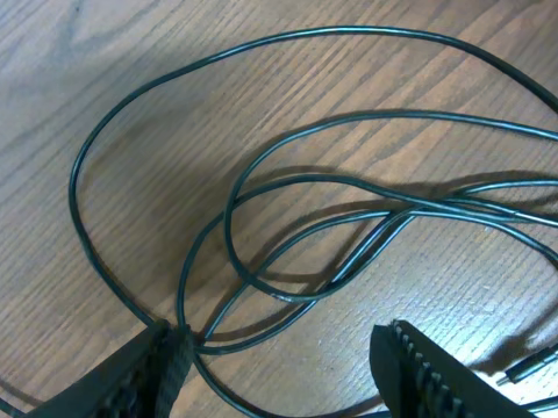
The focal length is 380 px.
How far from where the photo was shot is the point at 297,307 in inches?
8.59

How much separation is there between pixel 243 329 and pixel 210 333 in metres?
0.020

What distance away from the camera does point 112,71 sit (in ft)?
0.876

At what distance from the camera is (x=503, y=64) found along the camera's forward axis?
0.727ft

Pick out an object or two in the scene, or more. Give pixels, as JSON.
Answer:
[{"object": "black cables", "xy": [395, 215]}]

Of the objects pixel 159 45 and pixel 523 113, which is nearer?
pixel 523 113

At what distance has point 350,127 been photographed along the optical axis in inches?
9.15

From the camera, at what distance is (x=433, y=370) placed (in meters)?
0.067

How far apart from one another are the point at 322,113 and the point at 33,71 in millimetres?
217

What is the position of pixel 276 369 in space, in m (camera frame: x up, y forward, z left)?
(-0.092, 0.214, 0.002)

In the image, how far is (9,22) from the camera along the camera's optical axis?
0.290m

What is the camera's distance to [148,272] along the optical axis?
23.6 centimetres

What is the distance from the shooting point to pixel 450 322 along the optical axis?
0.669 ft

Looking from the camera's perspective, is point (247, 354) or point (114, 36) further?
point (114, 36)

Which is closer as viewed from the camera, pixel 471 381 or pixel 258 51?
pixel 471 381

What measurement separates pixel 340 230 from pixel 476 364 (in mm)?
101

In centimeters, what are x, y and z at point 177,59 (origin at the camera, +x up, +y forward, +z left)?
(10.3, 26.0, 7.0)

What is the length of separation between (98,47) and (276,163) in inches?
6.35
